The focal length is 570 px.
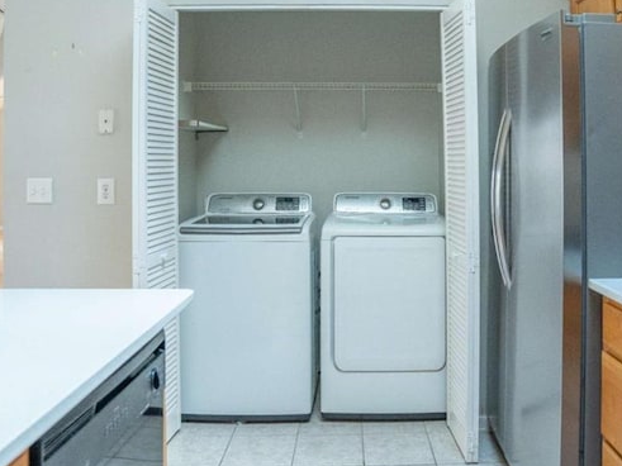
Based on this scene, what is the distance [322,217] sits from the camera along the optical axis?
3.66 metres

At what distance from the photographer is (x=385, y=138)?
3640 mm

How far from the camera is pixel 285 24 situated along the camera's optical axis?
364cm

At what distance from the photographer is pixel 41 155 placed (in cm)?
275

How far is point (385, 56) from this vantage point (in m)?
3.65

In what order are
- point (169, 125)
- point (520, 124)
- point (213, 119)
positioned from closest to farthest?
point (520, 124) < point (169, 125) < point (213, 119)

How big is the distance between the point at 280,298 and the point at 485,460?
116 centimetres

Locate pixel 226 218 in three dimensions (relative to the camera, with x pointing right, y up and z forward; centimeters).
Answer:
(-50, 9, 336)

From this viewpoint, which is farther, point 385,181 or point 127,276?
point 385,181

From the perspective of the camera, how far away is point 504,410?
7.76 ft

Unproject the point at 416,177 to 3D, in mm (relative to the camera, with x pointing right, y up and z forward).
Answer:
(660, 346, 3646)

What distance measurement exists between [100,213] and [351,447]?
1.62 metres

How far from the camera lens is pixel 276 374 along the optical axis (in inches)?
112

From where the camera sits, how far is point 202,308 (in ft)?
9.27

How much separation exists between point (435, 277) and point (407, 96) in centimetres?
135

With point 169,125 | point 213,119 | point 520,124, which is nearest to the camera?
point 520,124

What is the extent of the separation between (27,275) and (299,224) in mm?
1371

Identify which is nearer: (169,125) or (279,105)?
(169,125)

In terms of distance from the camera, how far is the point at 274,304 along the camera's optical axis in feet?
9.25

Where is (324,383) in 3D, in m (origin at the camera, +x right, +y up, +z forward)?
(0.07, -0.75, 2.87)

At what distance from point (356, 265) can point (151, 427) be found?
1.69 metres

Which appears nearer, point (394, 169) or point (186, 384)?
point (186, 384)

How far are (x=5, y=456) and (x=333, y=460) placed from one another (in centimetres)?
199
